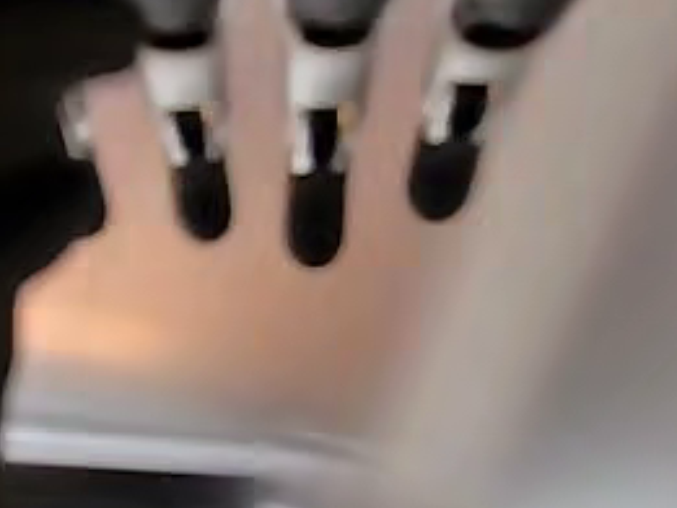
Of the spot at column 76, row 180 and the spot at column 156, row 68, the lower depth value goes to the spot at column 76, row 180.
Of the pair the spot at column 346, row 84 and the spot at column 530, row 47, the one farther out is the spot at column 346, row 84.
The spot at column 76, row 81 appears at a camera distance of 2.5 inches.
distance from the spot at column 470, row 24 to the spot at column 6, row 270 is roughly 3.4 inches
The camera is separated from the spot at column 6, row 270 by 2.4 inches.
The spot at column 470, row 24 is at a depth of 5.1 inches.
